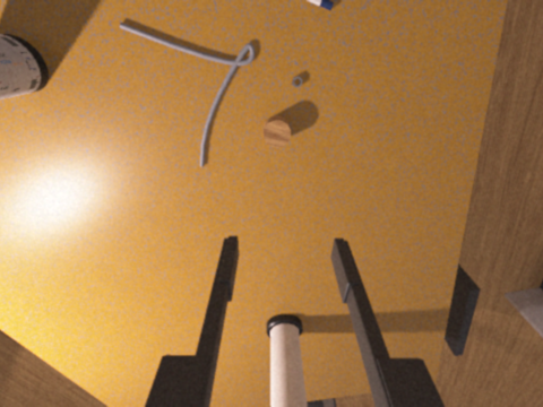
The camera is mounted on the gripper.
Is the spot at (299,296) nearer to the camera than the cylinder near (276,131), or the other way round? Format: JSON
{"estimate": "cylinder near (276,131)"}

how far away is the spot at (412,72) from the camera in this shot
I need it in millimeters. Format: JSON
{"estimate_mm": 351}

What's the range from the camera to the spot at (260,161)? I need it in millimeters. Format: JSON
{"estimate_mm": 415}

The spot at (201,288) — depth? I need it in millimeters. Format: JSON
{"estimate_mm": 571}

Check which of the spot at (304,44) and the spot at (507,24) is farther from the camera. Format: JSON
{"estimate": "spot at (507,24)"}

